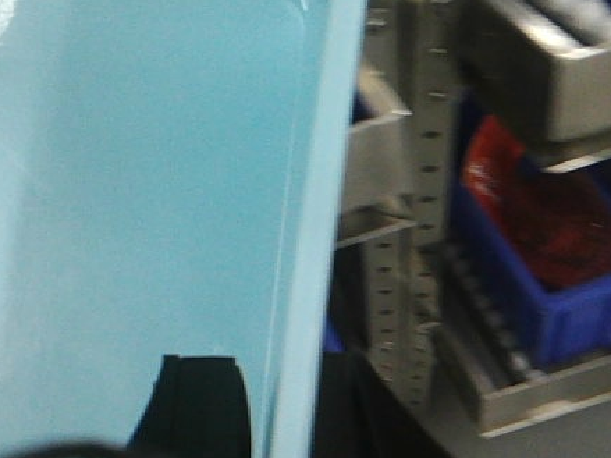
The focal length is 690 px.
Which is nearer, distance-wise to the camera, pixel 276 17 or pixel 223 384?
pixel 223 384

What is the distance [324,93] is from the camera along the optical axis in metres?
0.132

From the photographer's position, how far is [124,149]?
199 millimetres

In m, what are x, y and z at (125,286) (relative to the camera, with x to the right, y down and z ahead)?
(-0.051, 0.016, 0.194)

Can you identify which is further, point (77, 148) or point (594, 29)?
point (594, 29)

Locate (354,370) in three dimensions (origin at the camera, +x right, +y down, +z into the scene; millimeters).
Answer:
(7, 21, 103)

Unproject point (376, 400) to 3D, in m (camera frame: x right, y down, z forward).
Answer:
(0.010, 0.023, 0.096)

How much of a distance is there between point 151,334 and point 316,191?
90 millimetres

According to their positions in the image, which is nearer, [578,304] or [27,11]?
[27,11]

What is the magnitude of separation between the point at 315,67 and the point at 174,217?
0.068 m

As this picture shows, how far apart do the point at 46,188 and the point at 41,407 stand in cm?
6.1

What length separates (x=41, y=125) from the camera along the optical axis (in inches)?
7.79

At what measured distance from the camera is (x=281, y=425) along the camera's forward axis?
0.319 ft

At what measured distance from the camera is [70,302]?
7.49 inches

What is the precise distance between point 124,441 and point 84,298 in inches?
1.61

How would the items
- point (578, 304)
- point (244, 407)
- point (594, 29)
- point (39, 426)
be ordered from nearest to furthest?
1. point (244, 407)
2. point (39, 426)
3. point (594, 29)
4. point (578, 304)

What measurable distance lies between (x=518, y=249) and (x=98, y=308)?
835 mm

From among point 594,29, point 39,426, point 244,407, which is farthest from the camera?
point 594,29

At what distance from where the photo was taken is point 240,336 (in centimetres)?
19.5

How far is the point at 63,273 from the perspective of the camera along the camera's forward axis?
19.1 cm

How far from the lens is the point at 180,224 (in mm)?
199

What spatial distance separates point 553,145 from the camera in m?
0.510

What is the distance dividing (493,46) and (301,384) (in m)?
0.467
